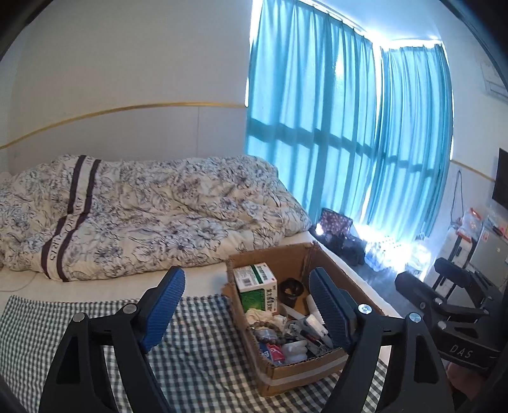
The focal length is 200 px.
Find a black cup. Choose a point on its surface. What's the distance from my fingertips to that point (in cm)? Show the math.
Where the fingertips would meet: pixel (245, 269), depth ≈ 13.1 cm
Black cup: pixel (290, 290), depth ≈ 47.6 cm
Forward = object depth − fingertip depth = 47.6 − 13.1 = 34.5 cm
Right of the fingertips ≈ 11.6 cm
Down from the fingertips ≈ 15.4 cm
Total distance = √(forward² + right² + down²) = √(34.5² + 11.6² + 15.4²) = 39.5 cm
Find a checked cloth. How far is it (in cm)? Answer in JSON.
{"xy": [203, 352], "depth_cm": 33.2}
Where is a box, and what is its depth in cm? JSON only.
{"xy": [298, 371], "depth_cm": 20.3}
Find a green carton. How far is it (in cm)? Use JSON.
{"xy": [257, 285], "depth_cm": 36.1}
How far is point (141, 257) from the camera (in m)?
0.522
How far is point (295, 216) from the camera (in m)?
0.711
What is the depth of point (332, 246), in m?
1.728
